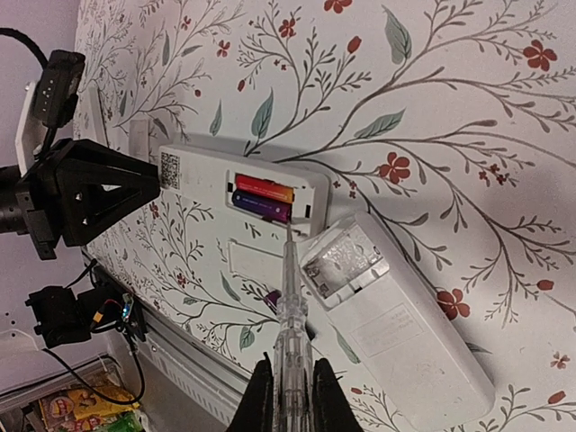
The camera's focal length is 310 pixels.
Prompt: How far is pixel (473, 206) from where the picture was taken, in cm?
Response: 12.0

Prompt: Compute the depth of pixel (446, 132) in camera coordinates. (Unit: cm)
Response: 12.1

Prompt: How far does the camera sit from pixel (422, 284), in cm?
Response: 13.6

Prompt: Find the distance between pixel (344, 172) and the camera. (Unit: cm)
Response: 15.8

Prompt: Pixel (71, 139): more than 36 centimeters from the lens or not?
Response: no

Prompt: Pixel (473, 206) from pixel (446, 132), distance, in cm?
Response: 3.5

